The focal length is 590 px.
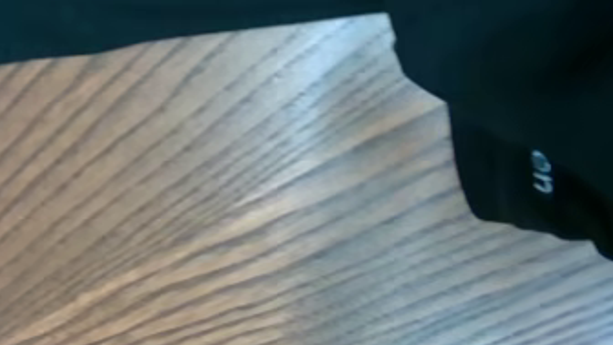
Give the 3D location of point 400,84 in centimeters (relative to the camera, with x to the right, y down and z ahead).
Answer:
(3.0, -2.9, 19.8)

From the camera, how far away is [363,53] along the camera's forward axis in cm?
19.8

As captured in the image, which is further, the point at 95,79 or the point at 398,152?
the point at 95,79

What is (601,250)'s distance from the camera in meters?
0.184

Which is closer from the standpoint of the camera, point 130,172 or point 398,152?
point 398,152

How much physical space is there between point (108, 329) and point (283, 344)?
8.4 centimetres

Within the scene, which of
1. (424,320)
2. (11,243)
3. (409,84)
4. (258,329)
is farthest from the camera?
(11,243)

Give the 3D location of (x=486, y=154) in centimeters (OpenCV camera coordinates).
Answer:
(5.5, -0.5, 18.5)

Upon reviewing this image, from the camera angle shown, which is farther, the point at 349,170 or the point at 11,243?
the point at 11,243

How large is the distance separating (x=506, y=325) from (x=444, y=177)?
0.189ft

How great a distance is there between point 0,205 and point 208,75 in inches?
4.79

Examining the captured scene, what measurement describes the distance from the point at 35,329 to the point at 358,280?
6.35 inches

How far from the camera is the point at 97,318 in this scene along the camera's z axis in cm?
26.0

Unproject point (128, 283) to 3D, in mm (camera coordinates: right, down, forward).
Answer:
(-77, 48, 250)

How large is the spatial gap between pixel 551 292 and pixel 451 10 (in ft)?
0.349

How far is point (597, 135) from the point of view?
0.149 metres

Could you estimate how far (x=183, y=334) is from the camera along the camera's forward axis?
249 mm

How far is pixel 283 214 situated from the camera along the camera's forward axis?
0.221m

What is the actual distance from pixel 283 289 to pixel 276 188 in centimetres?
4.1

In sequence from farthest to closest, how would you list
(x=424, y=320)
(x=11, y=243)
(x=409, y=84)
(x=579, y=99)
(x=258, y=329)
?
(x=11, y=243) > (x=258, y=329) > (x=424, y=320) > (x=409, y=84) > (x=579, y=99)

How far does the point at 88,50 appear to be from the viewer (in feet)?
0.729

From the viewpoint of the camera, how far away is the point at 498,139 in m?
0.182

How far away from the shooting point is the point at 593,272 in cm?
19.7
